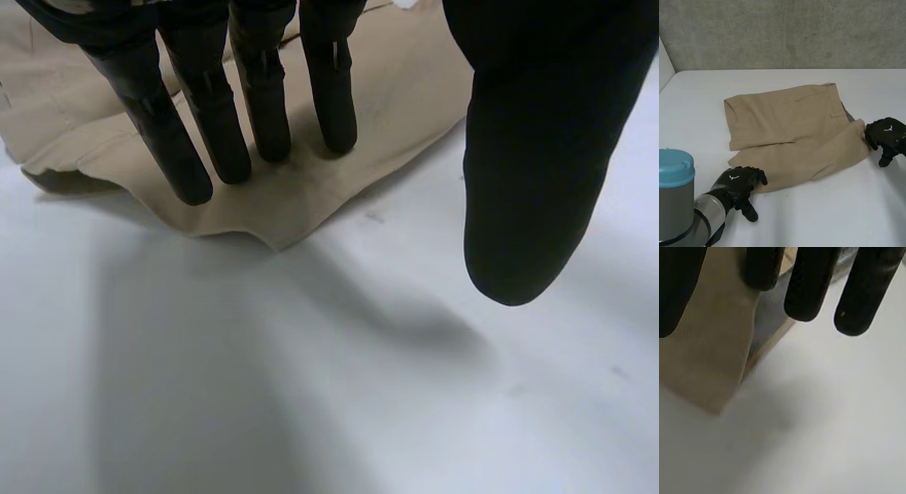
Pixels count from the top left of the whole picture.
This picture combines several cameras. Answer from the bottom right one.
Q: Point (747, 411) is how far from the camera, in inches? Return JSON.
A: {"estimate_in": 7.1}
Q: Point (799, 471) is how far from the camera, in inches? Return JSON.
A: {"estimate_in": 7.0}
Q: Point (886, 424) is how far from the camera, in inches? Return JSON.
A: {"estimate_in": 10.0}
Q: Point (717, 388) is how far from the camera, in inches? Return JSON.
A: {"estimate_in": 6.5}
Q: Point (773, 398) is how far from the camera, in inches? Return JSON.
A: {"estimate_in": 7.9}
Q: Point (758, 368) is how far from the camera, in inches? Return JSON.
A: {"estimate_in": 8.2}
